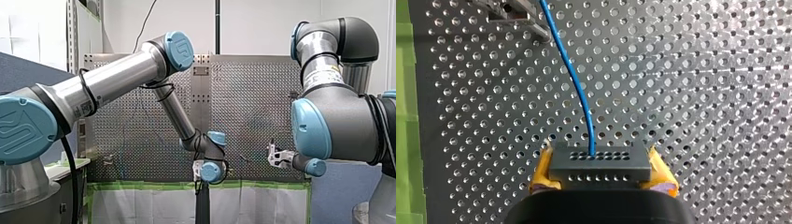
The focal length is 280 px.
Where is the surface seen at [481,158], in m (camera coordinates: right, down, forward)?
(-0.140, 0.047, 0.347)

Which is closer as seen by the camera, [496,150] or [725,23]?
[725,23]

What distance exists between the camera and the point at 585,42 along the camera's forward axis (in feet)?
1.053

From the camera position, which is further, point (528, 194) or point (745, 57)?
point (528, 194)

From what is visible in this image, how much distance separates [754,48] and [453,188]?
0.395m

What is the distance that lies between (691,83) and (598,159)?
0.236 m

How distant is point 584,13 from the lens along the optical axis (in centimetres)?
31.7

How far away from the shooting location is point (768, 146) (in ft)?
1.090

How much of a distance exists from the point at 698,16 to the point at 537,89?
200 mm

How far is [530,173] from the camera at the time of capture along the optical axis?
13.69 inches

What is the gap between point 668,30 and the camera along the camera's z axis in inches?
12.50

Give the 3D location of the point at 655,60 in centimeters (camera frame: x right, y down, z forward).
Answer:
(6.8, -6.8, 32.1)

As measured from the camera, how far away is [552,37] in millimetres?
323

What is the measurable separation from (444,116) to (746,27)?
1.192 ft

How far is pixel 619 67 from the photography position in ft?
1.065

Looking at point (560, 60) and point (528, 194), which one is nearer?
point (560, 60)

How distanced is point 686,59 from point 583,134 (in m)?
0.148

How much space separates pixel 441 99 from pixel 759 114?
1.234ft

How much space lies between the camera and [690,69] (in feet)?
1.056

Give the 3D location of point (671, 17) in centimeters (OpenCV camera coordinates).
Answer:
(8.5, -11.4, 31.4)

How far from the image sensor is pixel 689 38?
31.7 cm
